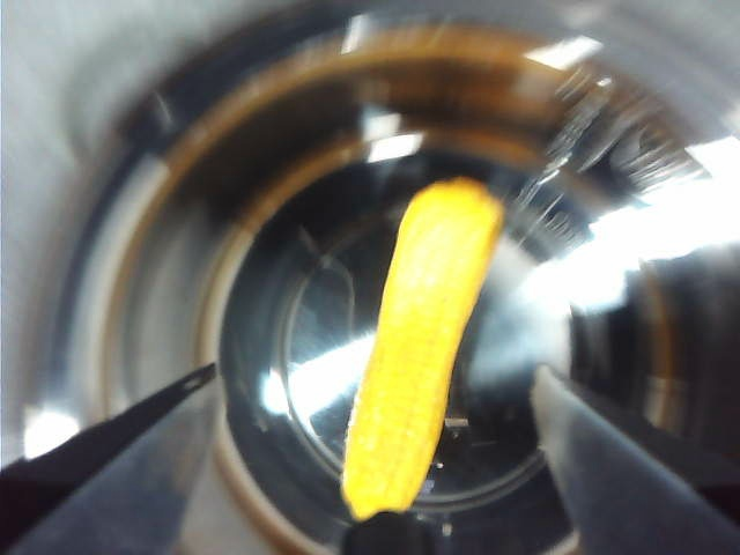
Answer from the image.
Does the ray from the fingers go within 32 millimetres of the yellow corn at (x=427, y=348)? Yes.
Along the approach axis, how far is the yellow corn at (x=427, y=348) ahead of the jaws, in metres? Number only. 0.04
